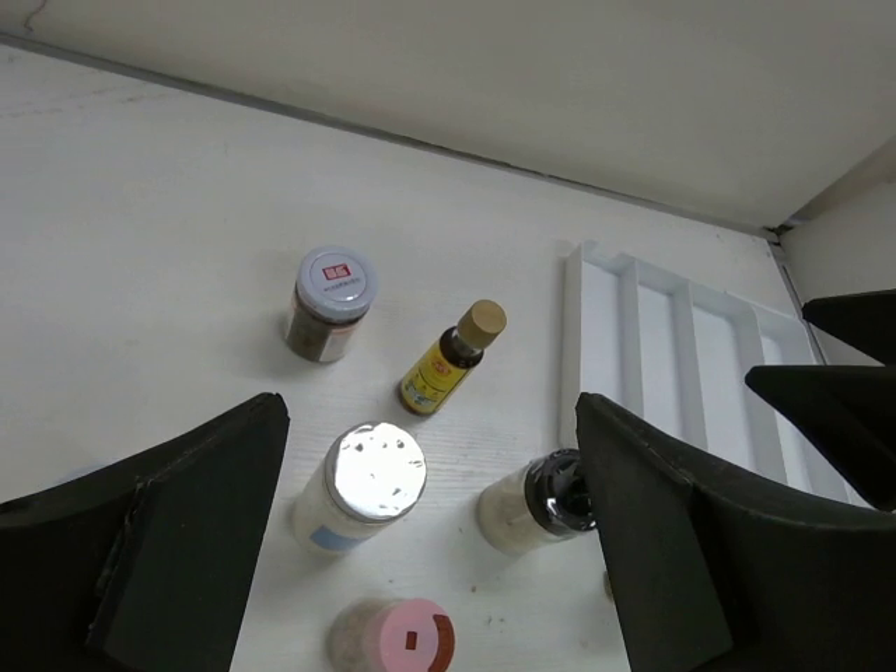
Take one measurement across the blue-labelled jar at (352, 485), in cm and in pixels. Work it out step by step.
Actual size ≈ 5.1 cm
Edge pixels: (324, 458), (390, 523)
Size in pixels = sqrt((390 - 324)^2 + (523 - 458)^2) = 93 px
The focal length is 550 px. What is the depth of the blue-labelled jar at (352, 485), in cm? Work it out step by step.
Distance = focal length * actual size / size in pixels = 550 * 5.1 / 93 = 30.2 cm
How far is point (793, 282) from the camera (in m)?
0.871
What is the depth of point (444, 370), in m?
0.426
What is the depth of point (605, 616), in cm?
47.6
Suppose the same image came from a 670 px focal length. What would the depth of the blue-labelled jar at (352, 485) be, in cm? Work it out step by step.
Distance = focal length * actual size / size in pixels = 670 * 5.1 / 93 = 36.7 cm
